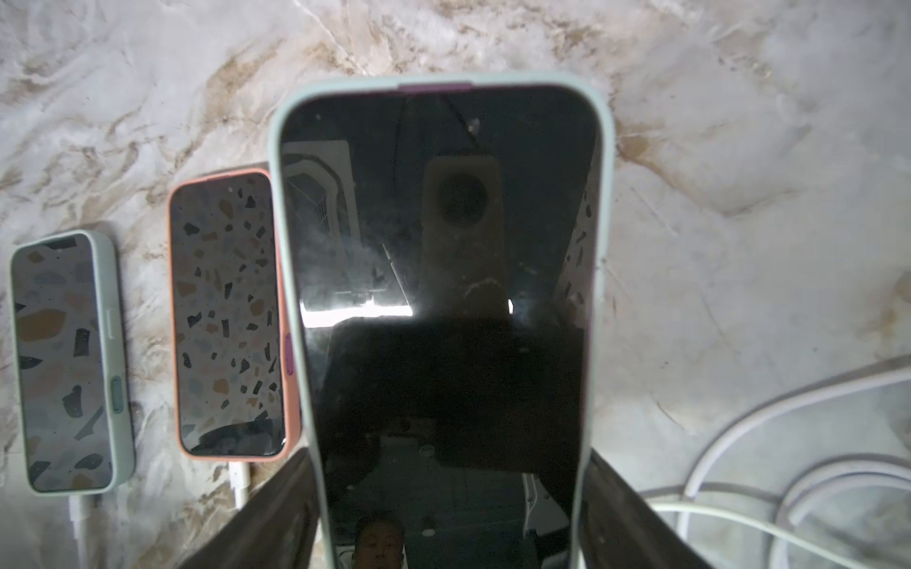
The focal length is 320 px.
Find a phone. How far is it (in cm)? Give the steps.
Location: (444, 245)
Endpoints: (291, 322), (596, 320)
Span in pixels = sqrt((596 - 291)^2 + (322 - 320)^2) = 305 px
Actual span: about 7.3 cm
Depth = focal length * actual span / span in pixels = 320 * 7.3 / 305 = 7.7 cm
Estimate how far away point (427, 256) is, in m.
0.07
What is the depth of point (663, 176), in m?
0.15
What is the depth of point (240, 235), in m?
0.18
